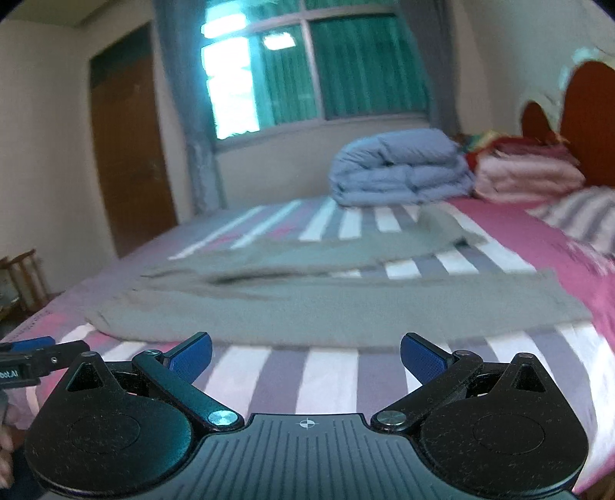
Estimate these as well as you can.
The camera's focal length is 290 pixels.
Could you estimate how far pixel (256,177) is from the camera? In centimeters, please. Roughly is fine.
That's 182cm.
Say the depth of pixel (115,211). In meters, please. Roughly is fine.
Its depth is about 1.96m.
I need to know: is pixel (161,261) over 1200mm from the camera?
no
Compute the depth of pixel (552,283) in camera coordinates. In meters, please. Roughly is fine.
It's about 0.32m away.
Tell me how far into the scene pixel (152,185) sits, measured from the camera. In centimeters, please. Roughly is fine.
Estimated at 183cm.
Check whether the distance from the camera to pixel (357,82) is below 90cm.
no
